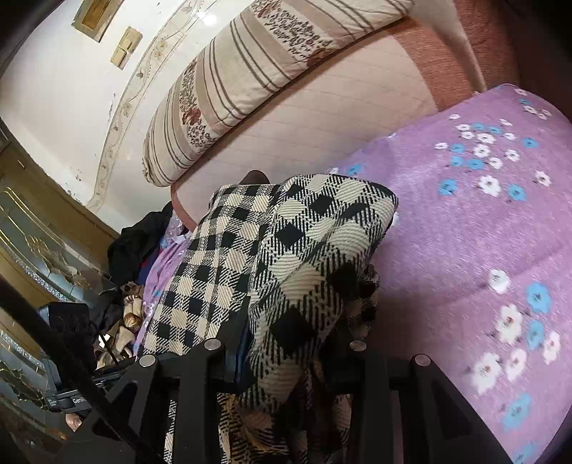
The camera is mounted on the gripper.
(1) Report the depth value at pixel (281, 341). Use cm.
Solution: 7.4 centimetres.
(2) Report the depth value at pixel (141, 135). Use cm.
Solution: 69.7 centimetres.
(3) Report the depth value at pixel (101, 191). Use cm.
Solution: 94.8 centimetres.
